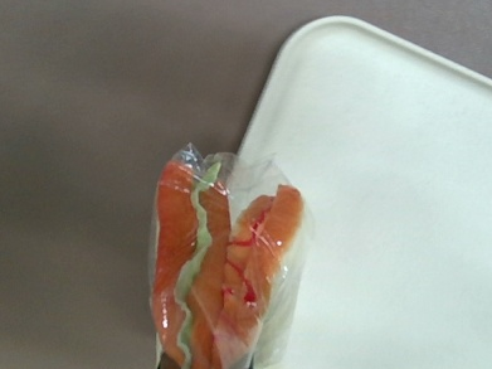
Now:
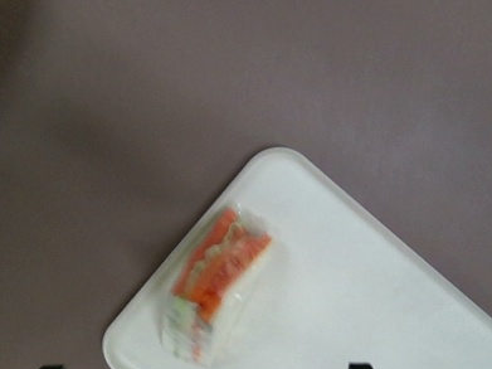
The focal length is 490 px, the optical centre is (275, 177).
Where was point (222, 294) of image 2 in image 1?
[278, 273]
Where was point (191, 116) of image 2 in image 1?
[179, 14]
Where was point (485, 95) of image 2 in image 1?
out of view
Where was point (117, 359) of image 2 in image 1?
hidden
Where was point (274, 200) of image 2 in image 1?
[338, 104]
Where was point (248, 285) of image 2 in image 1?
[334, 235]
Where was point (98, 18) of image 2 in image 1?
out of view
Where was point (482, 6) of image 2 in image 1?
out of view
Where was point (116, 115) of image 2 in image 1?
[79, 48]
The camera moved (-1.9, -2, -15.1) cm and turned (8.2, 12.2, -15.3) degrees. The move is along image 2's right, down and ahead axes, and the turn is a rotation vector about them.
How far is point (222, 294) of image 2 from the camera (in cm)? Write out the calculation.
In image 1: (278, 273)
Lens distortion: small
Without the rotation = (278, 273) rotated by (-8.2, -12.2, 15.3) degrees = (134, 334)
Shift in x = 134 - 222 = -88 px
Pixels from centre = 134 - 275 = -141 px
Depth = (focal length * move right - pixels from centre * move ahead) / shift = (490 * (-1.9) - (-141) * (-15.1)) / (-88) = (-931 - 2129.1) / (-88) = -3060.1 / (-88) = 34.8 cm
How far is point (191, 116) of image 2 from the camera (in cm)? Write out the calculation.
In image 1: (179, 14)
Lens distortion: small
Without the rotation = (179, 14) rotated by (-8.2, -12.2, 15.3) degrees = (111, 48)
Shift in x = 111 - 191 = -80 px
Pixels from centre = 111 - 275 = -164 px
Depth = (focal length * move right - pixels from centre * move ahead) / shift = (490 * (-1.9) - (-164) * (-15.1)) / (-80) = (-931 - 2476.4) / (-80) = -3407.4 / (-80) = 42.6 cm
